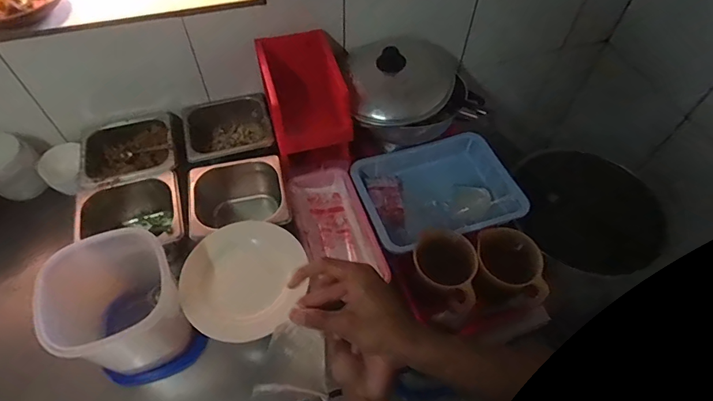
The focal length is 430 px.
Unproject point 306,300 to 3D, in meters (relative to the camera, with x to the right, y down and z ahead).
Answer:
(-0.056, 0.111, 0.476)

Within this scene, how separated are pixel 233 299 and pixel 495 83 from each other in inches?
37.43

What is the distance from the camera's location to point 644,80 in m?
0.993

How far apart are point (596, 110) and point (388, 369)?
0.978 m

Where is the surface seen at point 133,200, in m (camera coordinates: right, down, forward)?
(-0.439, 0.001, 0.845)

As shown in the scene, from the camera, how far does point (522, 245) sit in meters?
0.709

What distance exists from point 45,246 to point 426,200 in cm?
91.3

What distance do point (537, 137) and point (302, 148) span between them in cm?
82.8

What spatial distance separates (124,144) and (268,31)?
0.386 m

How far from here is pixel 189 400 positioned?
78.6 centimetres

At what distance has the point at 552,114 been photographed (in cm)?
122.7

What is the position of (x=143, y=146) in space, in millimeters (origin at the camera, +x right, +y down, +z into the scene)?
(-432, -110, 873)

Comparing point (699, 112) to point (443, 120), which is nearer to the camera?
point (443, 120)

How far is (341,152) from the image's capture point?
0.825m

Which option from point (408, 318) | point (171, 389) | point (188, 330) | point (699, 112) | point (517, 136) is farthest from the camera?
point (517, 136)

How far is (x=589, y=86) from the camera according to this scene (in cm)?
110.1

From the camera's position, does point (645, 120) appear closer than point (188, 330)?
No

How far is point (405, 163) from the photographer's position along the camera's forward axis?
3.026 ft

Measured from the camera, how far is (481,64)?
3.958ft

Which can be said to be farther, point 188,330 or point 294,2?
point 294,2

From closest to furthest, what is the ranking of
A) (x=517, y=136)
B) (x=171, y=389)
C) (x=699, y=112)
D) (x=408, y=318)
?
(x=408, y=318), (x=171, y=389), (x=699, y=112), (x=517, y=136)

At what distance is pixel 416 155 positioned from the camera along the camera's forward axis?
92.2 cm

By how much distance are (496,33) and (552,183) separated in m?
0.414
